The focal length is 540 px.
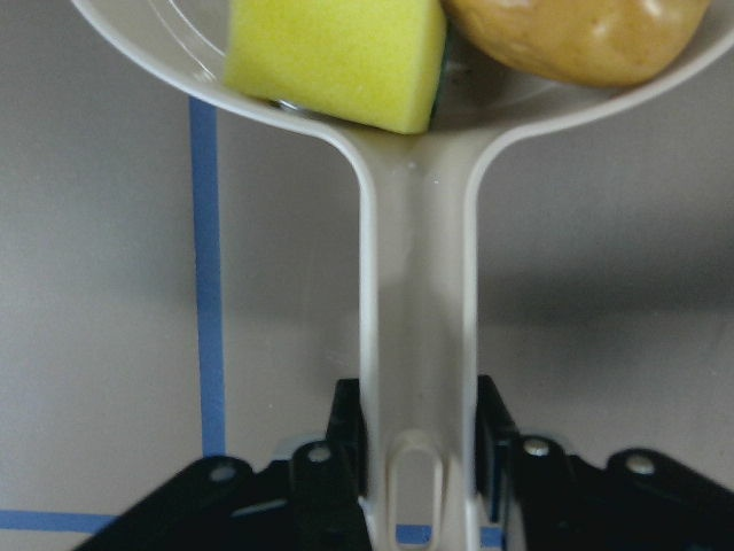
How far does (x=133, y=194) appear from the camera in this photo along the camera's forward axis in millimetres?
204

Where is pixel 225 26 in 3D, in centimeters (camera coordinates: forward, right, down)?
(17.8, -5.0, -8.2)

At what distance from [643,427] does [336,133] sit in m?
0.18

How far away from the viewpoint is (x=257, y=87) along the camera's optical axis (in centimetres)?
15.4

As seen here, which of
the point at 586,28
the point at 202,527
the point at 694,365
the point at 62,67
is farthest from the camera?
the point at 694,365

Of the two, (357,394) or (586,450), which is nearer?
(357,394)

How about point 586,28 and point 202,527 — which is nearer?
point 202,527

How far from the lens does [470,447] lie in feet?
0.46

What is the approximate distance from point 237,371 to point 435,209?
11.4cm

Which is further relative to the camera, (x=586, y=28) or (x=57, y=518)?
(x=57, y=518)

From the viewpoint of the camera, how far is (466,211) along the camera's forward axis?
0.14m

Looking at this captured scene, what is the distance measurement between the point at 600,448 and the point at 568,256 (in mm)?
85

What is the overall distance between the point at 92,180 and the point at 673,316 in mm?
234

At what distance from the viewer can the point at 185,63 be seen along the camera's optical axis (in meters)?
0.16

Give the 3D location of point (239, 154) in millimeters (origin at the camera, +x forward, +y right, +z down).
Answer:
(201, -51, -45)

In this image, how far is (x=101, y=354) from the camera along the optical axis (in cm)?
21.8

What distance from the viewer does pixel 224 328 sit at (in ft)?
0.71

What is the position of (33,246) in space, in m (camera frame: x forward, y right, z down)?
(0.208, -0.133, -0.011)

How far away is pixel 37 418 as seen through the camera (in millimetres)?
224

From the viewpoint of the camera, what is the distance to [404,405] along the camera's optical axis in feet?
0.51

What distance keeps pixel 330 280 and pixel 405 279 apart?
6.0 cm

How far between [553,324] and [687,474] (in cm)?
11.7

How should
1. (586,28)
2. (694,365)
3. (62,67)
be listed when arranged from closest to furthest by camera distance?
(586,28) < (62,67) < (694,365)
